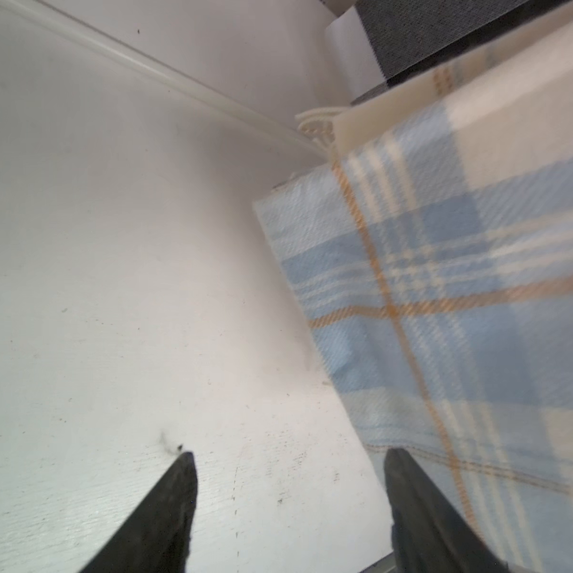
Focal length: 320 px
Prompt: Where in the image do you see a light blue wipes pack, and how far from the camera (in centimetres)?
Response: Light blue wipes pack not found

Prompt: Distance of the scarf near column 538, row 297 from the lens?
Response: 10.9cm

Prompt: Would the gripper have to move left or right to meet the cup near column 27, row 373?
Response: Not in the image

